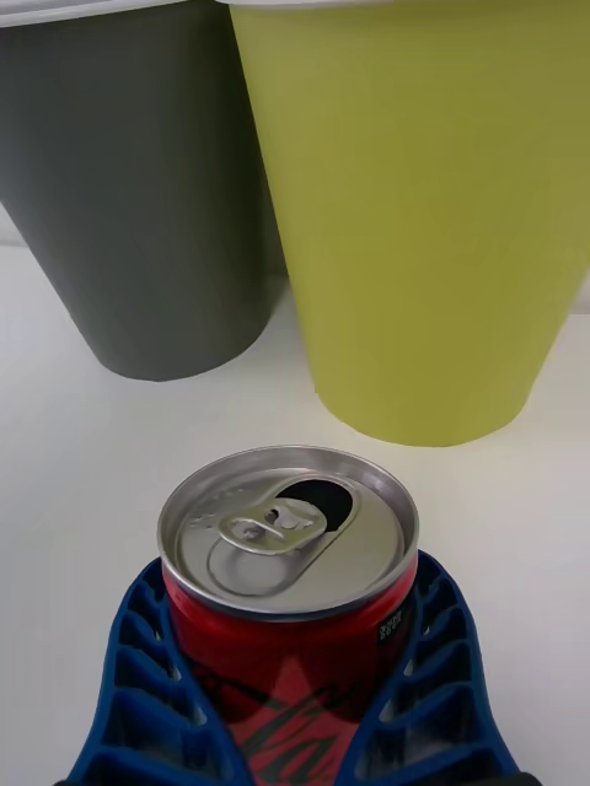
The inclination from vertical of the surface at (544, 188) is 6°.
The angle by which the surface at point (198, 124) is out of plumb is 7°.
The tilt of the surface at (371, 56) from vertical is 11°.
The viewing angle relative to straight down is 48°.
